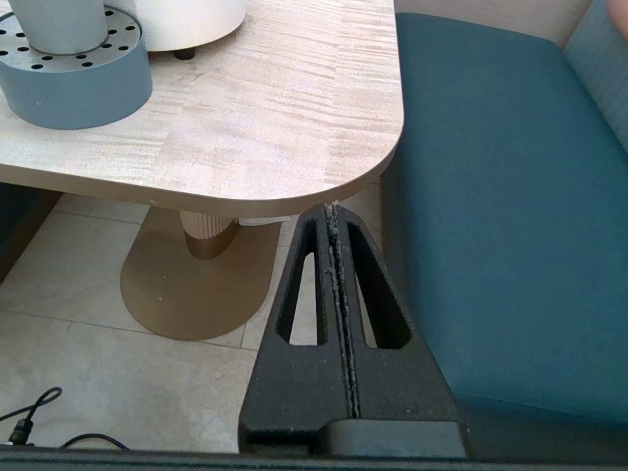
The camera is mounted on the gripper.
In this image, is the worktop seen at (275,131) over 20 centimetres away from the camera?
yes
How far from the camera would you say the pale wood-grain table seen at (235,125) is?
35.0 centimetres
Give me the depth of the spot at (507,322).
61.1 centimetres
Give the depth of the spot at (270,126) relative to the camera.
35.4 centimetres
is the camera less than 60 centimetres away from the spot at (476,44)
no
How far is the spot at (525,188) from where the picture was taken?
80.2 centimetres
